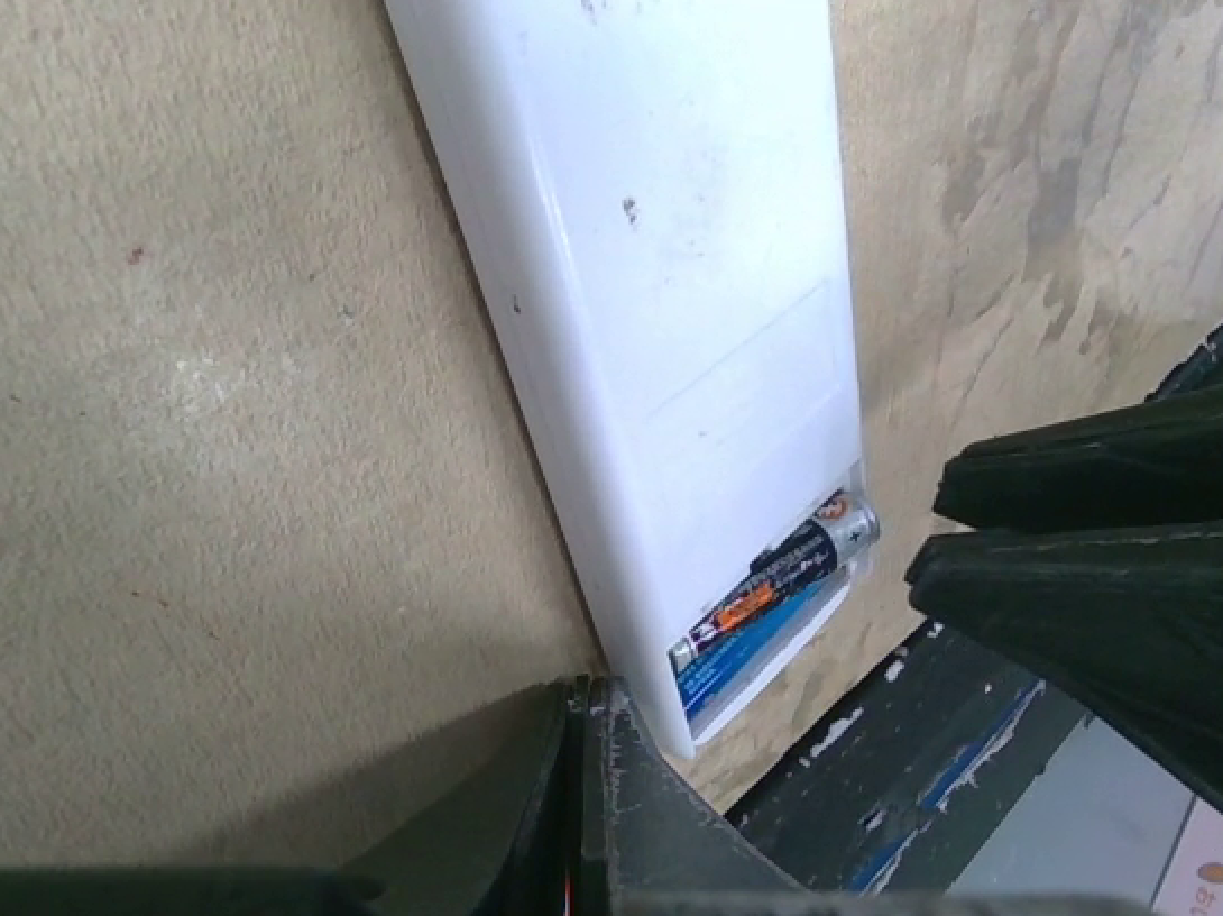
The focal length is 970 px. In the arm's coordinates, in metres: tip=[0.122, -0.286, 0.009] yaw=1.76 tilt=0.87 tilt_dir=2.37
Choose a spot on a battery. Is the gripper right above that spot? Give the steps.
Battery: at (831, 537)
Going straight down, the gripper lands at: (569, 681)
Gap right in the picture ≈ 0.044 m
Gap up in the picture ≈ 0.017 m
Picture right, in the arm's axes = (cos(yaw), sin(yaw)) = (cos(1.76), sin(1.76)) = (-0.188, 0.982)
Picture up, in the arm's axes = (-sin(yaw), cos(yaw)) = (-0.982, -0.188)
Move = gap right × picture right + gap up × picture up = 0.044 × (-0.188, 0.982) + 0.017 × (-0.982, -0.188) = (-0.025, 0.040) m
Target = tip + move = (0.122, -0.286) + (-0.025, 0.040) = (0.097, -0.246) m
Distance to move = √((-0.025)² + 0.040²) = 0.047 m
Lined up (within 0.02 m)? 0.047 ≥ 0.02, so no
